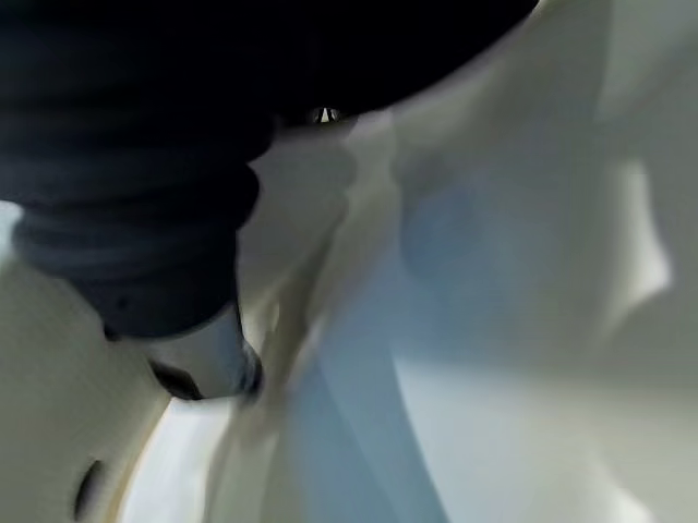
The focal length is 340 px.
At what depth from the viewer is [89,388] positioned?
0.339 ft

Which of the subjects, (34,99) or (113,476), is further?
(113,476)

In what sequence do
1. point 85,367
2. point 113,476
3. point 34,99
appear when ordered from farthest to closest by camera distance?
point 113,476 → point 85,367 → point 34,99

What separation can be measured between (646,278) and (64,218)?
234mm

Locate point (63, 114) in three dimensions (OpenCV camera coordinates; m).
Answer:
(-0.060, -0.036, 0.077)

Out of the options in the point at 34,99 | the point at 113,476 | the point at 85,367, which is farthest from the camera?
the point at 113,476

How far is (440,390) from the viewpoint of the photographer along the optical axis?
0.174 m

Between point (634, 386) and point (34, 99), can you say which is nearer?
point (34, 99)

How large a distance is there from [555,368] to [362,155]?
140mm

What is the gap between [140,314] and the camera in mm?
113

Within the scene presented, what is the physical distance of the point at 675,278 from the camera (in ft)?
0.521

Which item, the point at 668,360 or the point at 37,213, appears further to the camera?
the point at 668,360

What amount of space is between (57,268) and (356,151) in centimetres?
10.8

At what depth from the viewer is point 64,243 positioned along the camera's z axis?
96 mm

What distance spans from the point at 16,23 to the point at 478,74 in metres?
0.201

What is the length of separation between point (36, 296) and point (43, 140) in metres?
0.063

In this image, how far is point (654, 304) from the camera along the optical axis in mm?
160

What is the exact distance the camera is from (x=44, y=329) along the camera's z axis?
4.78 inches

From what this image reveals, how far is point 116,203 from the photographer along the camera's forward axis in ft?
0.302

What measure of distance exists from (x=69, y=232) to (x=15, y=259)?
0.031 m

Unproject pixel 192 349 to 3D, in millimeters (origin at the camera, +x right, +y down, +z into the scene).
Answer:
(-40, 20, 99)

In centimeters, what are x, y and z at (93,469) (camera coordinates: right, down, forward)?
(-10.1, 8.1, 14.5)

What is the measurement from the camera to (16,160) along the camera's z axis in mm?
82
